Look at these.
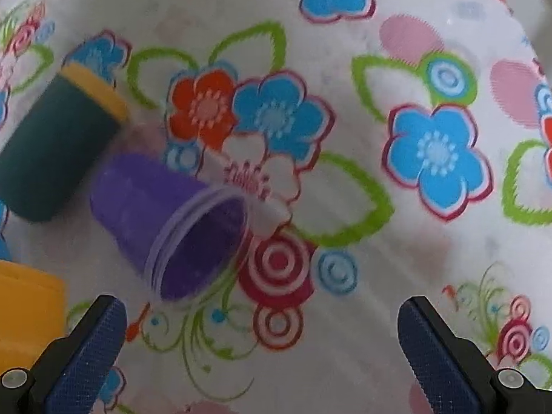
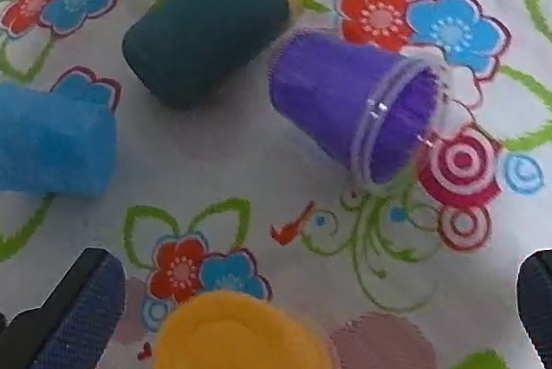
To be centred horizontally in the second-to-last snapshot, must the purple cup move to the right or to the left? right
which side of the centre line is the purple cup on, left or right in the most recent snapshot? right
